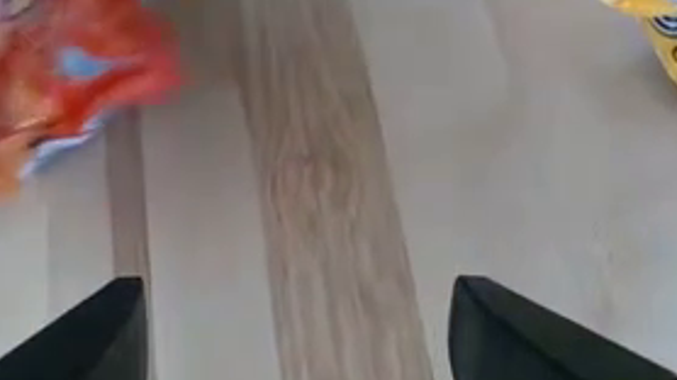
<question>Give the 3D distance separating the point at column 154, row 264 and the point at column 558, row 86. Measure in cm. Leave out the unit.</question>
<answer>14.7</answer>
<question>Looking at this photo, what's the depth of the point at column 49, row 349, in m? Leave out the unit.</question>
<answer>0.078</answer>
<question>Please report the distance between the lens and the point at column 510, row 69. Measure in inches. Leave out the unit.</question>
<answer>10.4</answer>
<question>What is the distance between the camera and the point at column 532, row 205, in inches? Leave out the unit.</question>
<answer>9.7</answer>
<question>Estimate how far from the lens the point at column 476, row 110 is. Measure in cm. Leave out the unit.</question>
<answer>26.1</answer>
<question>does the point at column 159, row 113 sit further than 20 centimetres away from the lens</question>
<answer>yes</answer>
